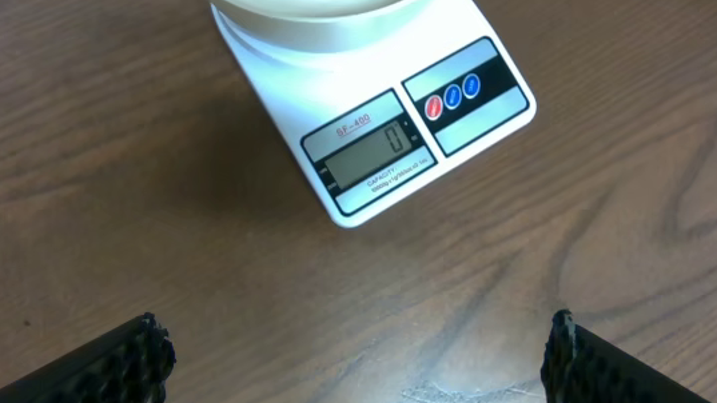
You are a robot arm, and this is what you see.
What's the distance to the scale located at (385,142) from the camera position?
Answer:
I'd estimate 0.264 m.
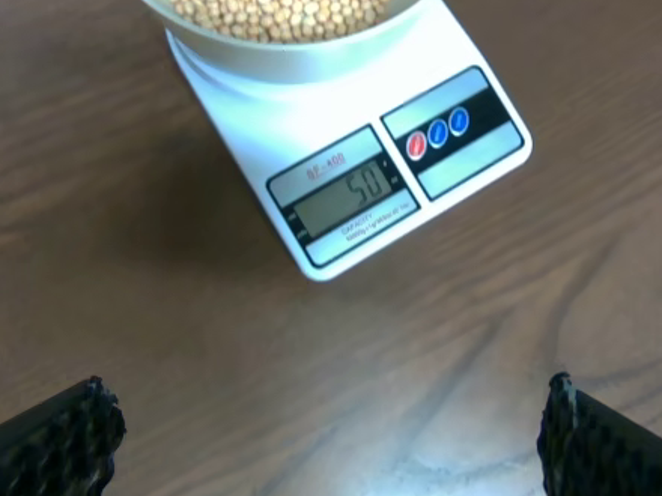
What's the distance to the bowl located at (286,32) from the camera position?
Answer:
I'd estimate 0.248 m.
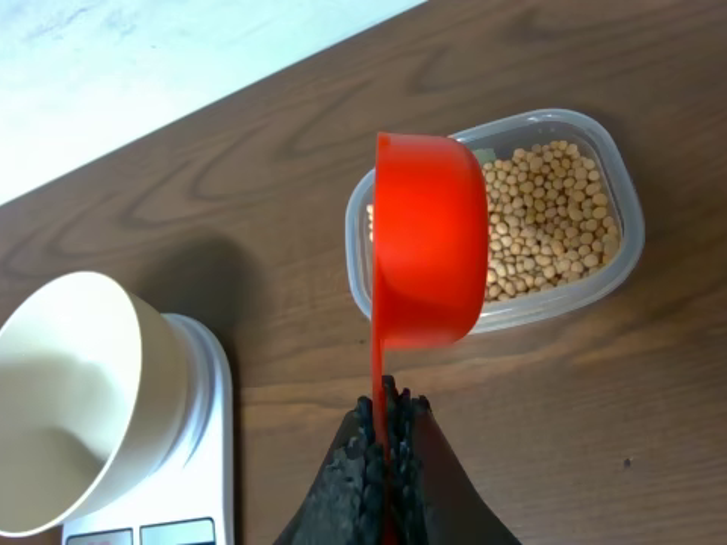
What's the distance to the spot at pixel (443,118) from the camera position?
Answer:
I'd estimate 0.394 m.
